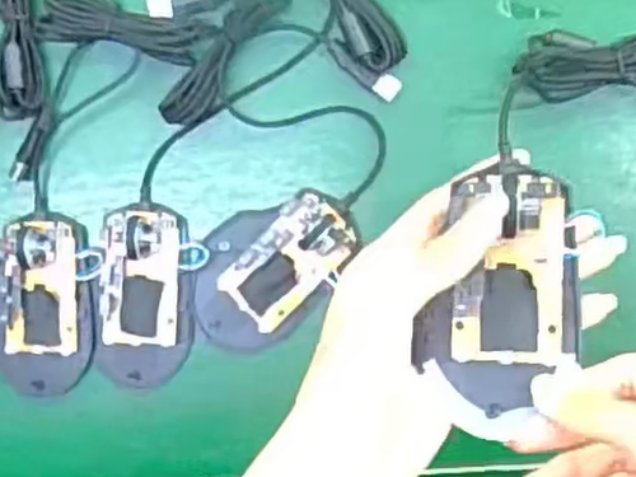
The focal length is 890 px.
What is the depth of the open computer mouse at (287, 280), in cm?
52.8
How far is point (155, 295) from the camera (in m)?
0.523
